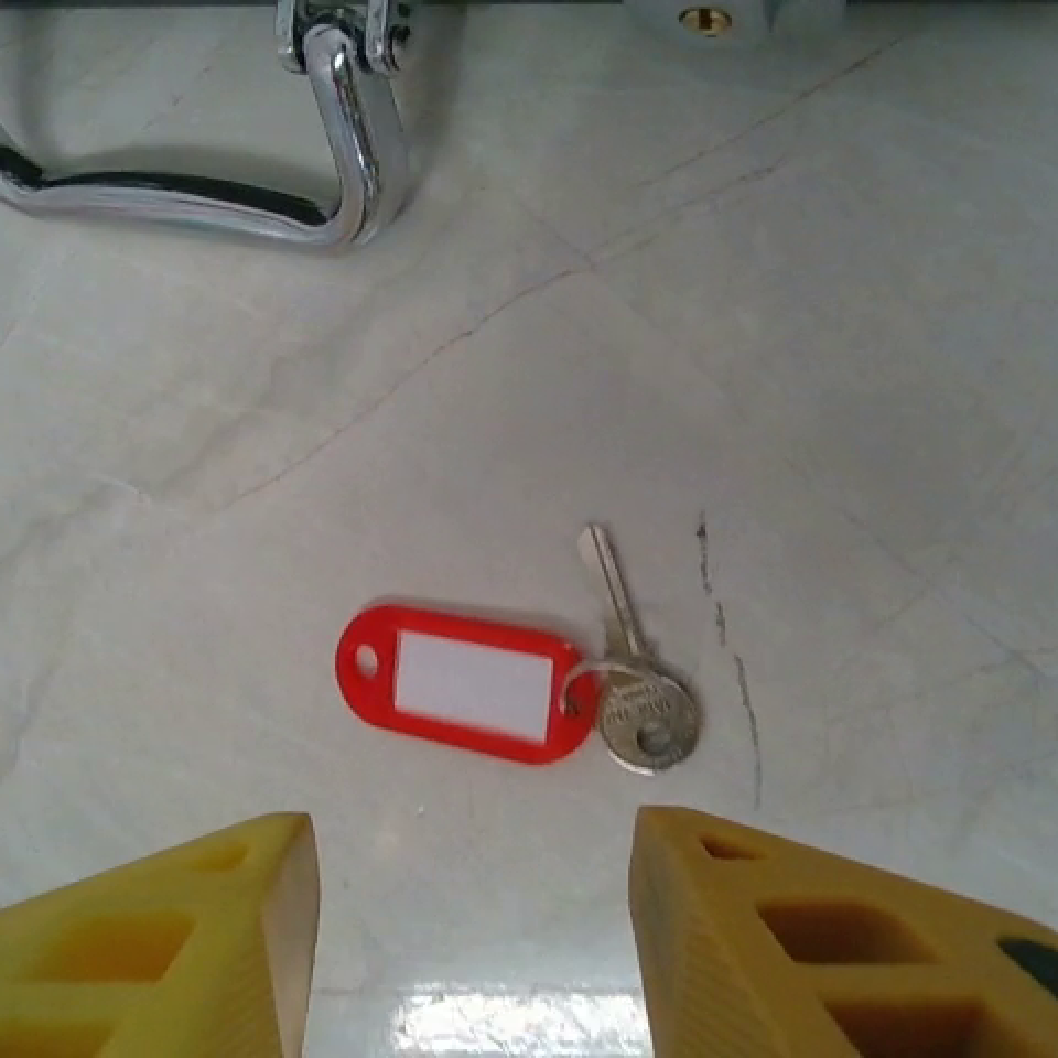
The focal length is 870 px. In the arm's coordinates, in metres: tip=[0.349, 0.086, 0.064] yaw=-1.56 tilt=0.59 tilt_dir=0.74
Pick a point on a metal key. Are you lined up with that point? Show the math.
Metal key: pixel (640, 702)
Where the gripper would land: (601, 738)
Gap right in the picture ≈ 0.006 m
Gap up in the picture ≈ 0.007 m
Picture right, in the arm's axes = (cos(yaw), sin(yaw)) = (cos(-1.56), sin(-1.56)) = (0.011, -1.000)
Picture up, in the arm's axes = (-sin(yaw), cos(yaw)) = (1.000, 0.011)
Move = gap right × picture right + gap up × picture up = 0.006 × (0.011, -1.000) + 0.007 × (1.000, 0.011) = (0.007, -0.006) m
New position = tip + move = (0.349, 0.086) + (0.007, -0.006) = (0.356, 0.080) m
Length of the move = √(0.007² + (-0.006)²) = 0.009 m
Lined up (within 0.02 m)? 0.009 < 0.02, so yes
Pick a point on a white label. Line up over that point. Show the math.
White label: pixel (468, 684)
Where the gripper would land: (601, 738)
Gap right in the picture ≈ -0.023 m
Gap up in the picture ≈ 0.007 m
Picture right, in the arm's axes = (cos(yaw), sin(yaw)) = (cos(-1.56), sin(-1.56)) = (0.011, -1.000)
Picture up, in the arm's axes = (-sin(yaw), cos(yaw)) = (1.000, 0.011)
Move = gap right × picture right + gap up × picture up = -0.023 × (0.011, -1.000) + 0.007 × (1.000, 0.011) = (0.007, 0.023) m
New position = tip + move = (0.349, 0.086) + (0.007, 0.023) = (0.356, 0.109) m
Length of the move = √(0.007² + 0.023²) = 0.024 m
Lined up before moving (within 0.02 m)? 0.024 ≥ 0.02, so no
